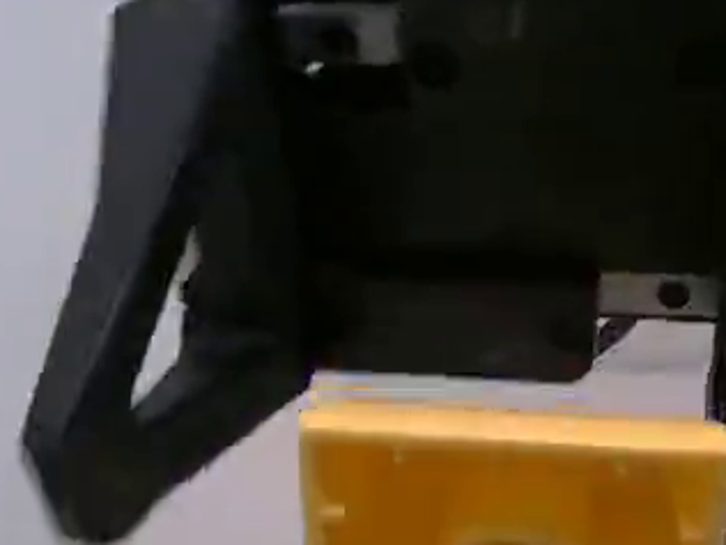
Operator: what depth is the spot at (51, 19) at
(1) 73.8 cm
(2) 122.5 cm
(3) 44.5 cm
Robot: 1
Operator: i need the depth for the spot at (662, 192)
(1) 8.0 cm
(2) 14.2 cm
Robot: 2
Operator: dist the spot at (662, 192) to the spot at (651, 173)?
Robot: 0.4 cm.
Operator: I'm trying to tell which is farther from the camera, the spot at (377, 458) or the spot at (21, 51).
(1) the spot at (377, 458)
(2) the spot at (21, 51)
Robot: 2
